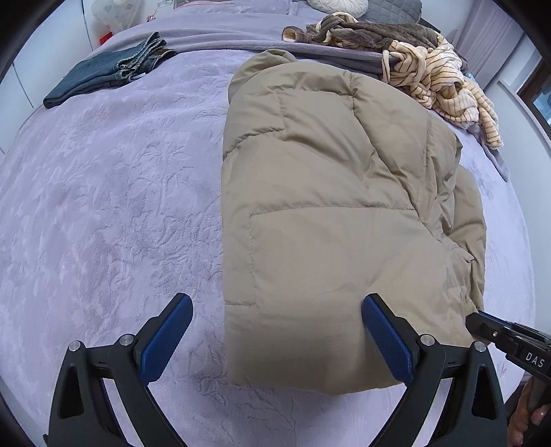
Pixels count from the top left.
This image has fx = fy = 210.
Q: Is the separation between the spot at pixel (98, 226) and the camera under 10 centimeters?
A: no
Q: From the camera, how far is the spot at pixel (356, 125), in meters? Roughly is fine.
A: 0.15 meters, roughly.
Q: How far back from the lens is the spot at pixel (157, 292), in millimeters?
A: 180 millimeters, roughly.
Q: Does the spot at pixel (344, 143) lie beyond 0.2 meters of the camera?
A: no
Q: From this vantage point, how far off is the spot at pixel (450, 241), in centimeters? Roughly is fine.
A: Estimated at 14 centimeters.
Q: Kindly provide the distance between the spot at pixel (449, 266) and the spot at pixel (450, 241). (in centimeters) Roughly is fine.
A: Somewhere around 3 centimeters.
